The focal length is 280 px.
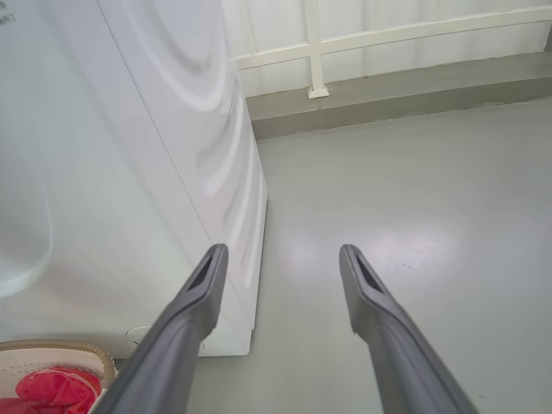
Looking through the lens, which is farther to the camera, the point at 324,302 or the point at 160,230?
the point at 324,302

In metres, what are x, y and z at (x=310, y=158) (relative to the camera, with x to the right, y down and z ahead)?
(0.105, -0.146, 0.851)

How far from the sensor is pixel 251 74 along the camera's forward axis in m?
1.018

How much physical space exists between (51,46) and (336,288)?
0.493 meters

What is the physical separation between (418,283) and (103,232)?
479mm

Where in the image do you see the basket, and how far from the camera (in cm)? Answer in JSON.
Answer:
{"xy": [34, 346], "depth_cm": 37.5}

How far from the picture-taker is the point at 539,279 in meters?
0.448

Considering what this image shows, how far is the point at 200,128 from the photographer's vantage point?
12.79 inches

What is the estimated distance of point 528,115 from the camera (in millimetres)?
794

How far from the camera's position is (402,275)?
50.5 centimetres

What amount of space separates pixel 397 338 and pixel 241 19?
1.043m

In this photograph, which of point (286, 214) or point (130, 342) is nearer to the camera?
point (130, 342)

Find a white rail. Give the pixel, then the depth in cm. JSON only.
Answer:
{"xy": [424, 29], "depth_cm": 85.6}

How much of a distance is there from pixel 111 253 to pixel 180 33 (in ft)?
0.785

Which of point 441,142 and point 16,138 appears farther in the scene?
point 441,142

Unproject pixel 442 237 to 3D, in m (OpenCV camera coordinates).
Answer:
(0.325, 0.060, 0.549)

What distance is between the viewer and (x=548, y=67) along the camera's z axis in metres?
0.853

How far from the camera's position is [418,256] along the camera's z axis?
20.79 inches

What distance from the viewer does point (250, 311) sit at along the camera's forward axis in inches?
17.96
